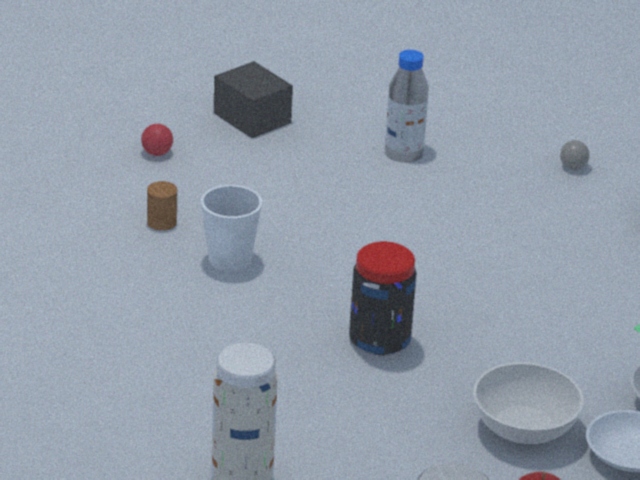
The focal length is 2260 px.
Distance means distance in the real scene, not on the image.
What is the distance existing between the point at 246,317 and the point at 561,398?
1.205 ft

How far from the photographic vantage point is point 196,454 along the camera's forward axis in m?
2.293

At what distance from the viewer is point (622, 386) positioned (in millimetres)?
2421

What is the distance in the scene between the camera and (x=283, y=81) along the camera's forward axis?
2824 millimetres

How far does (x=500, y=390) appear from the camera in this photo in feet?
7.795

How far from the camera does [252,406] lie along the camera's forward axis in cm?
217.7

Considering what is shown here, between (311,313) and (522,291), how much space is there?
24.6 centimetres

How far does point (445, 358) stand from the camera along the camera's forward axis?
244.9cm

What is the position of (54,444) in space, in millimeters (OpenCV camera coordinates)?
(-270, 208, 2296)

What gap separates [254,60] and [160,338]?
0.634 meters

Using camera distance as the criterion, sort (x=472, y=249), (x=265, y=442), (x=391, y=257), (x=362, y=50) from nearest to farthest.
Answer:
(x=265, y=442), (x=391, y=257), (x=472, y=249), (x=362, y=50)

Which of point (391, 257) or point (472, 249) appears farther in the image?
point (472, 249)

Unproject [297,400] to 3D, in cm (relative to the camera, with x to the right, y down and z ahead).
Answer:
(-2.4, 16.9, 237.5)

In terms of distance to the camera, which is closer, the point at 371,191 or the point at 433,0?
the point at 371,191

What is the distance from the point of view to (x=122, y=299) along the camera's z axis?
2.513 m

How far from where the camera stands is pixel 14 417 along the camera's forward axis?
91.72 inches

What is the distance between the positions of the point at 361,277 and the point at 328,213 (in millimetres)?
285
